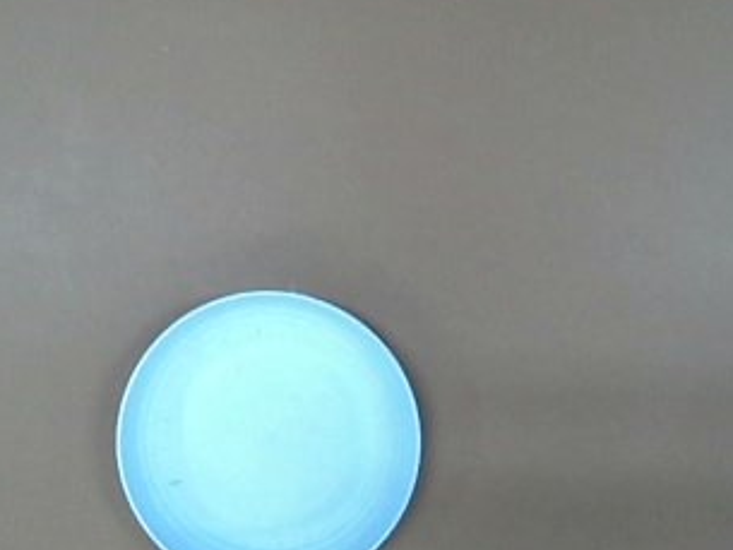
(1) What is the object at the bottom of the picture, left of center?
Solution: It is a round, light blue plate.
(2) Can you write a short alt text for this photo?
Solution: A light blue round plate sits on a plain brownish-grey surface, seen from above.
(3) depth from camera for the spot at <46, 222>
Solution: 0.625 m
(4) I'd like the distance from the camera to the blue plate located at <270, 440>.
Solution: 0.625 m
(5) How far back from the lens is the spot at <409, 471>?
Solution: 0.615 m
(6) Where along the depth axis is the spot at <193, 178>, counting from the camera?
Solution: 0.630 m
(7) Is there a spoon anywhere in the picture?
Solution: No, there isn't.
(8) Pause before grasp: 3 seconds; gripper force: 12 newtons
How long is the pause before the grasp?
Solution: 3 seconds
